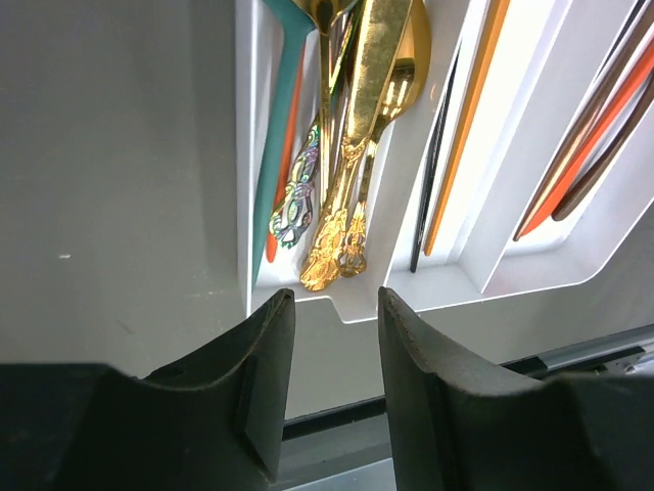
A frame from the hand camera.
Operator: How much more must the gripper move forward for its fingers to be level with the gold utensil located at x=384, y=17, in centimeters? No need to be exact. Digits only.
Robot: 8
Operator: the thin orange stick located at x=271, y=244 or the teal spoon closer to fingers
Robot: thin orange stick
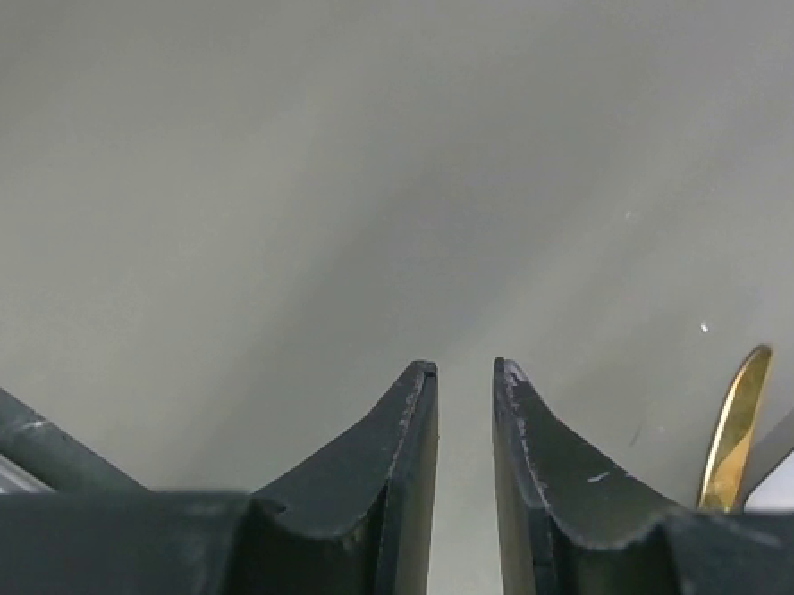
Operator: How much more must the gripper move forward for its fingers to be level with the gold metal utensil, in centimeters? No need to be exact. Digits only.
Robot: 8
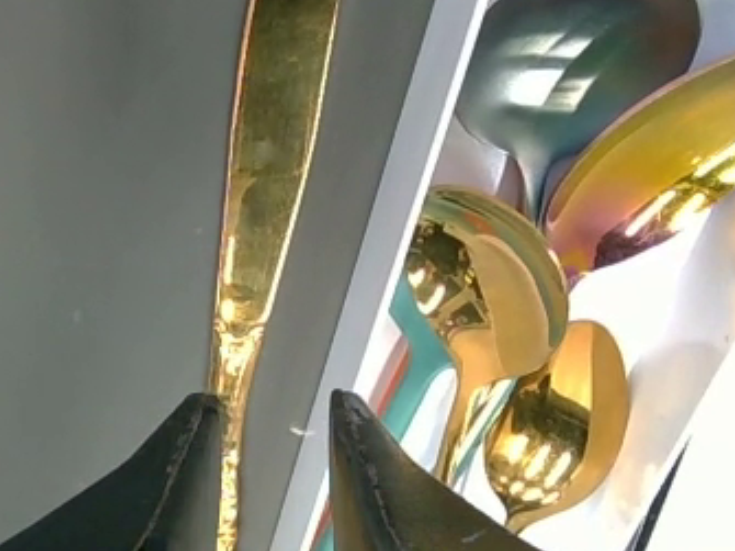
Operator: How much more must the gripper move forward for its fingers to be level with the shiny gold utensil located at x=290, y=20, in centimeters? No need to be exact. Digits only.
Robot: 9
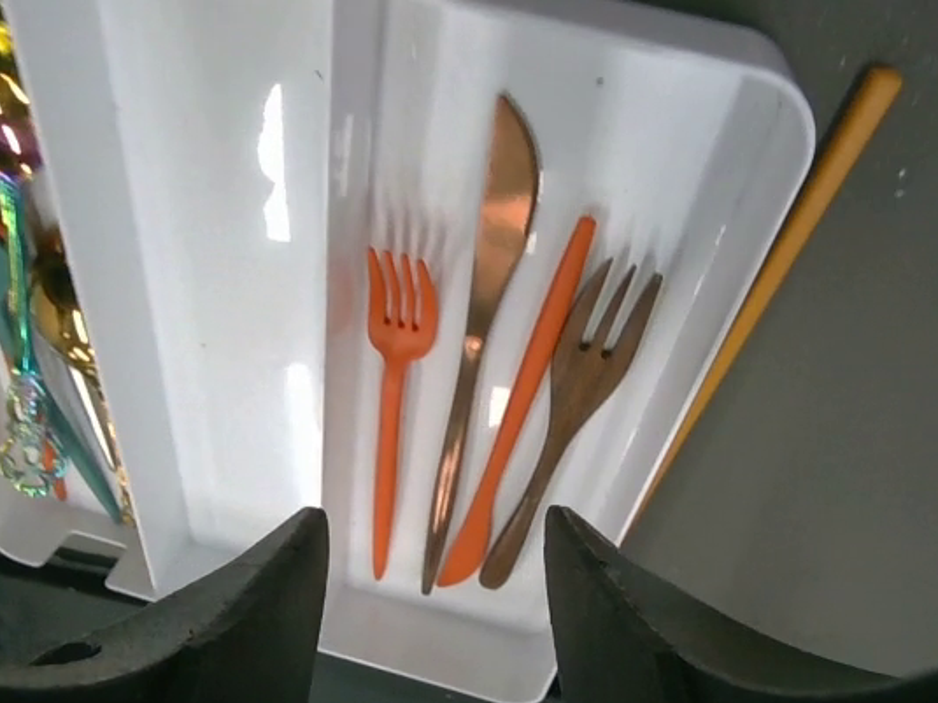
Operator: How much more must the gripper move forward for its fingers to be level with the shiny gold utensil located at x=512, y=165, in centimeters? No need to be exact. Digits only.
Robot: 10
